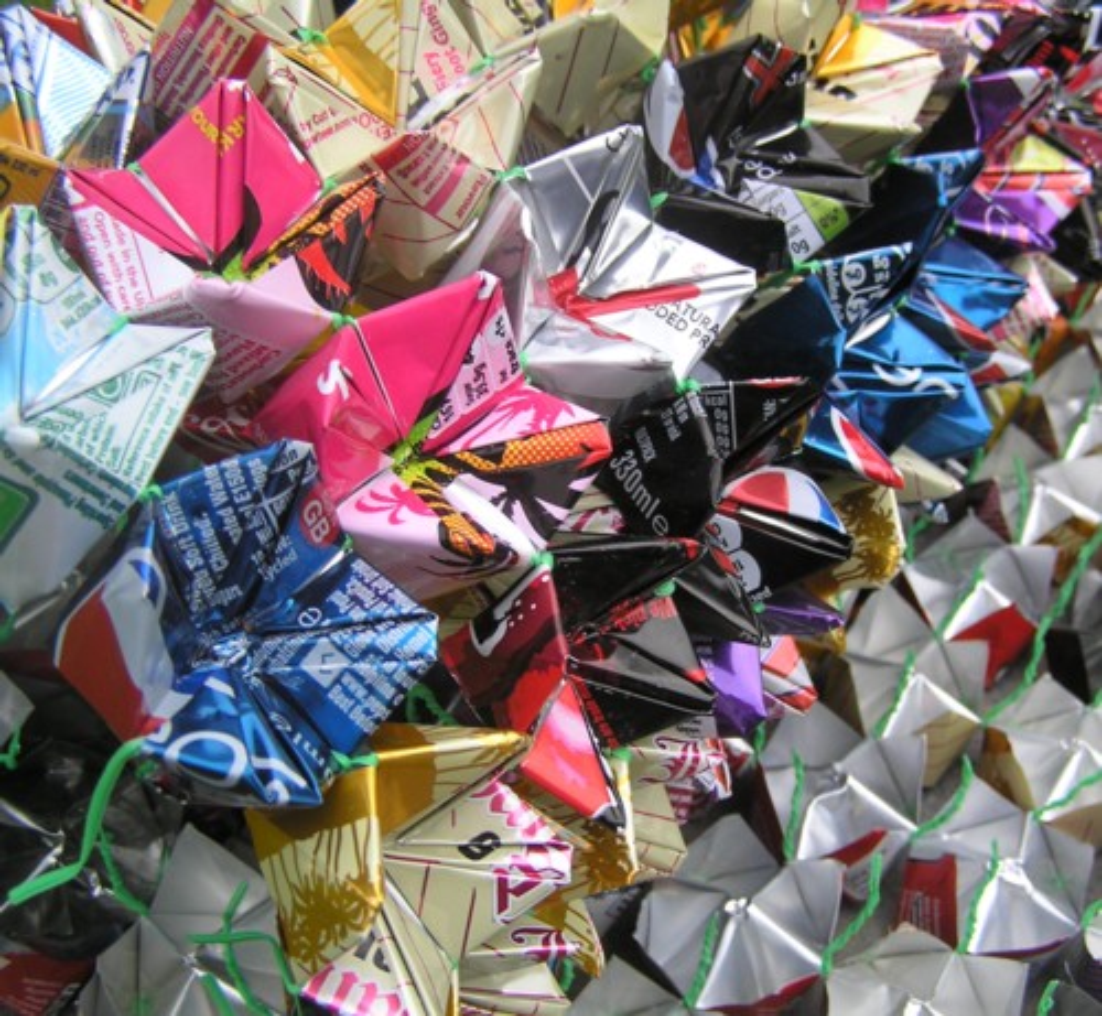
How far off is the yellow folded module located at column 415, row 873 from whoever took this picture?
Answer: 34.7 centimetres from the camera.
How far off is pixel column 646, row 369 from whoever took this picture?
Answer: 37.3 centimetres from the camera.
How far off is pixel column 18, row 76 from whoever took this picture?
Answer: 34.7 centimetres from the camera.
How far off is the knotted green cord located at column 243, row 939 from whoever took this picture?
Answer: 34.5 centimetres from the camera.
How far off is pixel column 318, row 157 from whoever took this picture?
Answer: 36.2 centimetres from the camera.
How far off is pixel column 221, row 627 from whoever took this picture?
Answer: 31.6 centimetres from the camera.
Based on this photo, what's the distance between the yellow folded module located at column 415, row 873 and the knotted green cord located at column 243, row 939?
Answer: They're about 3.4 centimetres apart.
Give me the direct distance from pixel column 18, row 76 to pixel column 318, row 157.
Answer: approx 5.7 centimetres
